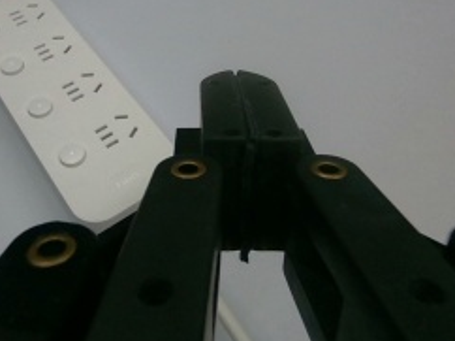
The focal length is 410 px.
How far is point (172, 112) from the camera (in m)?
0.295
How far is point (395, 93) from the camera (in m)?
0.314
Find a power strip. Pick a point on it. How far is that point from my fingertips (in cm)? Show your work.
Where the fingertips would meet: pixel (241, 131), depth ≈ 11.2 cm
Power strip: pixel (98, 142), depth ≈ 23.7 cm
Forward = object depth - fingertip depth = 23.7 - 11.2 = 12.5 cm
Right of the fingertips ≈ -7.2 cm
Down from the fingertips ≈ 0.8 cm
Straight-line distance = sqrt(forward^2 + right^2 + down^2) = sqrt(12.5^2 + (-7.2)^2 + 0.8^2) = 14.4 cm
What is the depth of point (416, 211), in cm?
25.7
